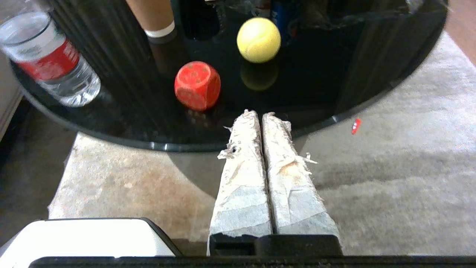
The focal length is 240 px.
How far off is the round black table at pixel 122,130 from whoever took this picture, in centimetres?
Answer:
34.2
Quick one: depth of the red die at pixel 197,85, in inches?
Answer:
12.2
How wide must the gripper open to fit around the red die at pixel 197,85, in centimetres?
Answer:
6.3
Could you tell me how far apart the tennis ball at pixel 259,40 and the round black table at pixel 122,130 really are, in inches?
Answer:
9.2
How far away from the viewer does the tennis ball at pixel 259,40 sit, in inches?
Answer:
13.4
